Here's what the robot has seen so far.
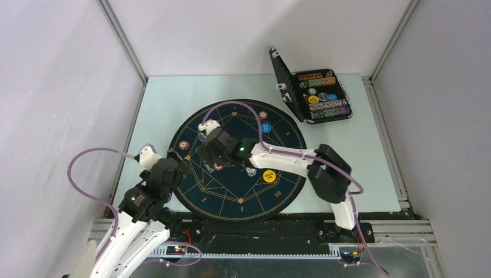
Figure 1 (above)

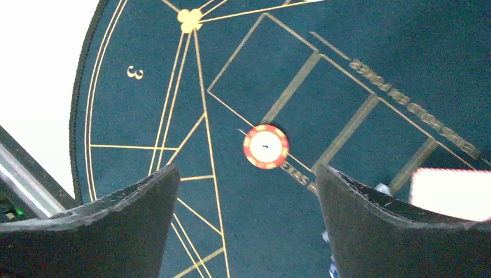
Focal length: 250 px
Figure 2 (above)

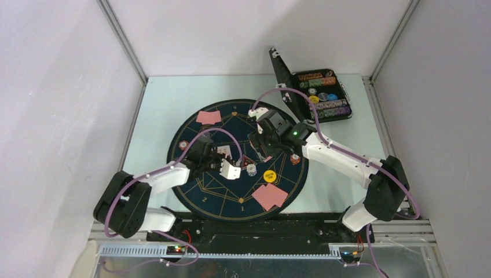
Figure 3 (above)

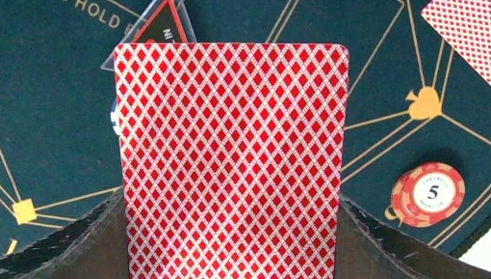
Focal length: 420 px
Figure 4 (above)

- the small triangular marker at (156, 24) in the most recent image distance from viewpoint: 25 cm
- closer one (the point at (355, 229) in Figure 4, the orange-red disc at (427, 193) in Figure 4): the point at (355, 229) in Figure 4
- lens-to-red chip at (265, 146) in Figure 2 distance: 23 cm
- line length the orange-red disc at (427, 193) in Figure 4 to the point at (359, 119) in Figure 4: 7 cm
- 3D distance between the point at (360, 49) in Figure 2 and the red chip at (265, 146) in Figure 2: 12 cm
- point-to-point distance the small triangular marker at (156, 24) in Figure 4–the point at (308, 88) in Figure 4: 17 cm
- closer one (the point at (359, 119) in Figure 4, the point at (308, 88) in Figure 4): the point at (308, 88) in Figure 4
